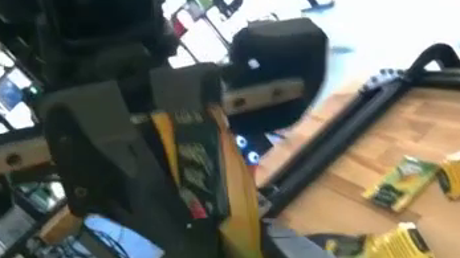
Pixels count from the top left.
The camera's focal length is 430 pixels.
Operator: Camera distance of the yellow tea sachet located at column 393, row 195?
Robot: around 20.2 inches
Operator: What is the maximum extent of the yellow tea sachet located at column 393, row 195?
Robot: around 3.0 inches
